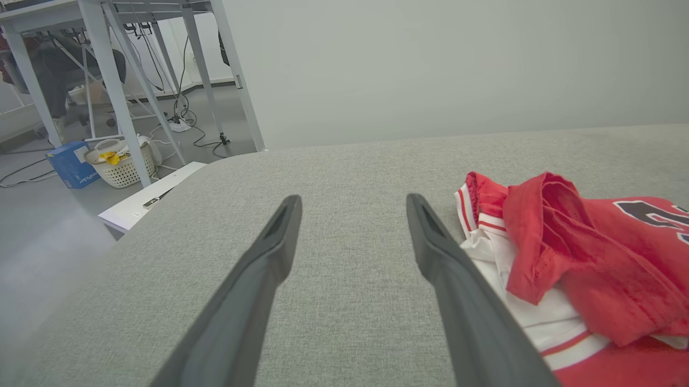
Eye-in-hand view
Tell me: the spot at pixel (378, 173) or the spot at pixel (168, 149), which is nearer the camera? The spot at pixel (378, 173)
Can you tell how far the basket seen at (121, 164) is from the camera, in centimeters? 100.2 cm
So how much further back is the spot at pixel (428, 160) than the garment seen at (581, 269), then, in centimeters? 19.5 cm
which is nearer, the spot at pixel (534, 332) or the spot at pixel (392, 54) The spot at pixel (534, 332)
Can you estimate how far the basket seen at (121, 164) is from the spot at pixel (231, 349), in centimeters? 127.8 cm
Find the distance between the spot at pixel (91, 158) and the camera. Give it in centimeters. 103.4 cm
Where along the depth axis is the spot at pixel (231, 349), counting from the camera, in centimeters? 5.7 cm
